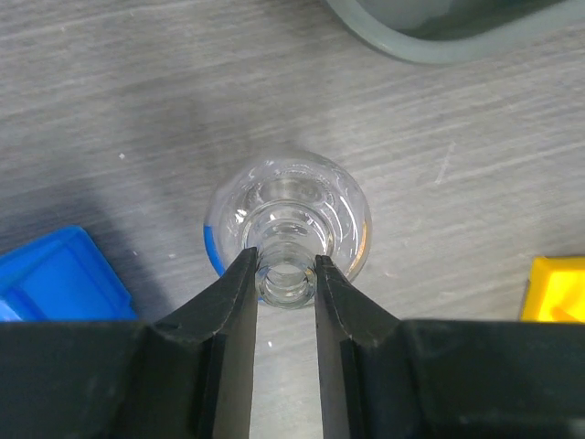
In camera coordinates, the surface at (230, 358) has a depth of 76 mm.
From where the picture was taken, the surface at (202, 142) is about 198 mm away.
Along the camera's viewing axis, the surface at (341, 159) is 214 mm out.
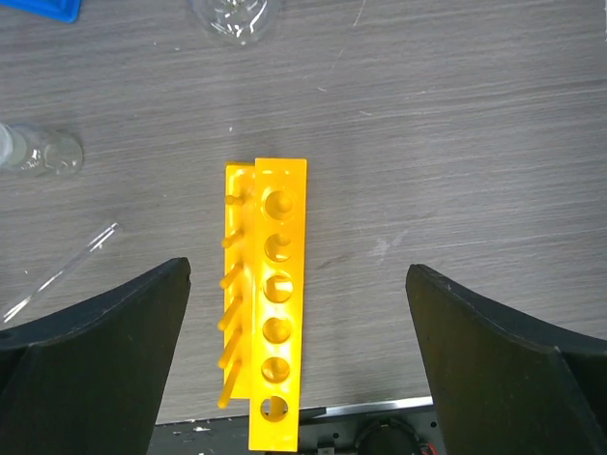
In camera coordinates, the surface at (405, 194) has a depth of 372 mm.
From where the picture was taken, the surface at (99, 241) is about 372 mm away.
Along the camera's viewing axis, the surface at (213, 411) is 387 mm out.
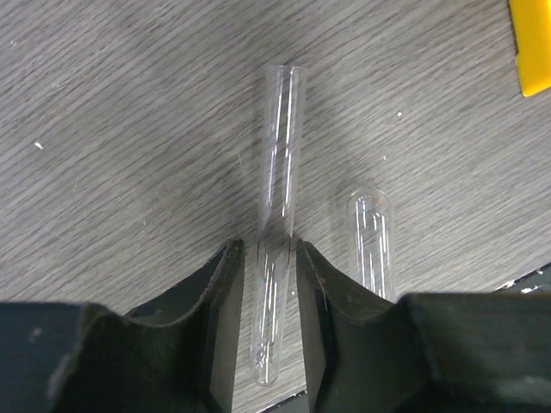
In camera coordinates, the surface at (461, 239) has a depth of 160 mm.
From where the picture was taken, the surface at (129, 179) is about 139 mm away.
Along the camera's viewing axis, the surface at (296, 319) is 168 mm out.
